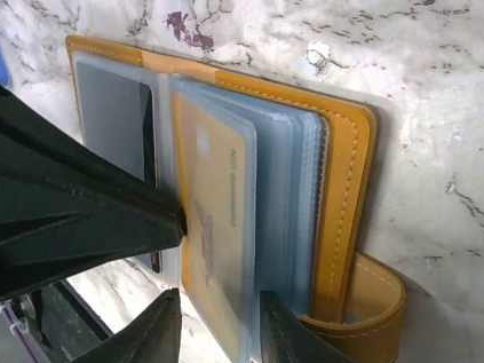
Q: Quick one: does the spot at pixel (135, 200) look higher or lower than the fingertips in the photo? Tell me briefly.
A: In the photo, the spot at pixel (135, 200) appears higher than the fingertips.
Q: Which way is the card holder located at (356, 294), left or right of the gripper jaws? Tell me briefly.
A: From what I can see, right.
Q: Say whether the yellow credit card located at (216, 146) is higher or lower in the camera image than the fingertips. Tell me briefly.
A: The yellow credit card located at (216, 146) is higher in the camera image.
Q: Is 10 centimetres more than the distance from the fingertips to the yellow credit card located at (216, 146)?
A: Yes
